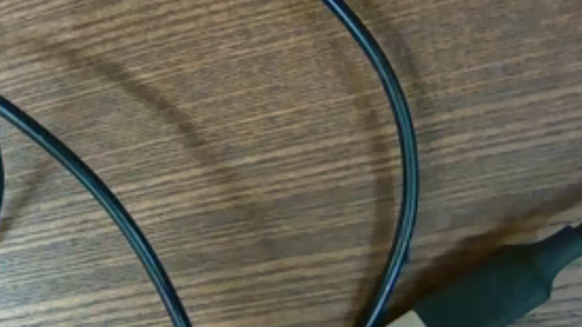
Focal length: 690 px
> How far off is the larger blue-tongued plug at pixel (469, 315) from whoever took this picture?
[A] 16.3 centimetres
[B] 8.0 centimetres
[A] 16.3 centimetres
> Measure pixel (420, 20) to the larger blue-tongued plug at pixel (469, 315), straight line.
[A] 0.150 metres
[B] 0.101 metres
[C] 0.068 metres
[C] 0.068 metres
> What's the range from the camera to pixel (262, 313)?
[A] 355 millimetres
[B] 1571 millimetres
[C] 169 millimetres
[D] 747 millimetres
[C] 169 millimetres
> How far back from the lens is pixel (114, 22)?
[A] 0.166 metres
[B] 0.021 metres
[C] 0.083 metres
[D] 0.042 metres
[A] 0.166 metres
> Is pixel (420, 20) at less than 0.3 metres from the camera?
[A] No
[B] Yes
[B] Yes
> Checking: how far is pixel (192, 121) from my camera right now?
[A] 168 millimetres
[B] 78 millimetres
[A] 168 millimetres
